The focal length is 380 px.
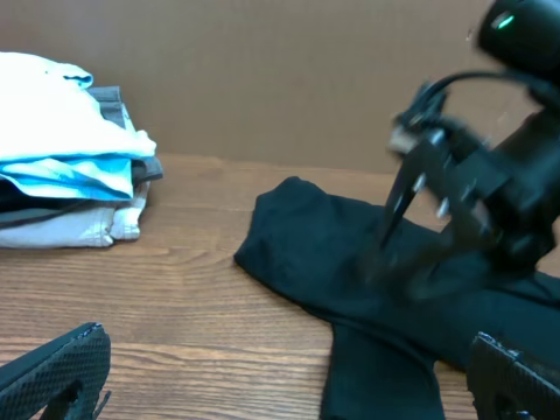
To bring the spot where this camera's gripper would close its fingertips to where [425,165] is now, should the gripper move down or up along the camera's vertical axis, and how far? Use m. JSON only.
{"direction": "up", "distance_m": 0.060}

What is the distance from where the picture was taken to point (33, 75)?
395 mm

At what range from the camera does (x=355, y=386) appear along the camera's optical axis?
0.901 ft

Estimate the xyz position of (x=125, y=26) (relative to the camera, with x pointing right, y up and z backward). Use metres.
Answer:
(-0.206, 0.245, -0.509)

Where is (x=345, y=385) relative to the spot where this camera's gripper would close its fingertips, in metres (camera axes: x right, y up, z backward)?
(0.046, -0.094, -0.179)

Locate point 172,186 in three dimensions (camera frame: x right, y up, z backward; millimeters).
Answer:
(-145, 32, -516)

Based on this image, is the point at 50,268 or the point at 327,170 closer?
the point at 50,268

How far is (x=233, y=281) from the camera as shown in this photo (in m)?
0.364

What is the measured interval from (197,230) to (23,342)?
192mm

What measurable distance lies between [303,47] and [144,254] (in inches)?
13.73

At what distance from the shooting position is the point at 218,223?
0.448 meters

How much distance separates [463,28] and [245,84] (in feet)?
1.030

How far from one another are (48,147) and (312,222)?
0.900 feet

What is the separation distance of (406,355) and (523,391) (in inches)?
9.78

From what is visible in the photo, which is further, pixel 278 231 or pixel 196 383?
pixel 278 231

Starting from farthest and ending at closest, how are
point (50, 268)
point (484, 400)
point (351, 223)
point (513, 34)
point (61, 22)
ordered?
1. point (61, 22)
2. point (351, 223)
3. point (50, 268)
4. point (513, 34)
5. point (484, 400)

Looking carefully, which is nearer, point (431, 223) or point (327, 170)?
point (431, 223)

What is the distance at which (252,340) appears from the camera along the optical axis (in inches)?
12.08

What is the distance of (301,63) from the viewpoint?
0.536 metres

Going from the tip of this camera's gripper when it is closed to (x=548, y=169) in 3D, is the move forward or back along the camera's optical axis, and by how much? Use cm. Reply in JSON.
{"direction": "forward", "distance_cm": 10.8}

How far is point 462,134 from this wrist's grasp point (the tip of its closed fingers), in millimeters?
183

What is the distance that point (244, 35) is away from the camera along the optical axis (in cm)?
51.5

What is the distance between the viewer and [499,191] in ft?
0.655

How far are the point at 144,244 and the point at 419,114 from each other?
0.295m

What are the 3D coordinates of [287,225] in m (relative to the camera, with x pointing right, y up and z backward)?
(0.009, -0.018, -0.440)

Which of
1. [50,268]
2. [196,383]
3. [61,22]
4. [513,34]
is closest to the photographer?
[513,34]

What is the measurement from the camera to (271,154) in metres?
0.614
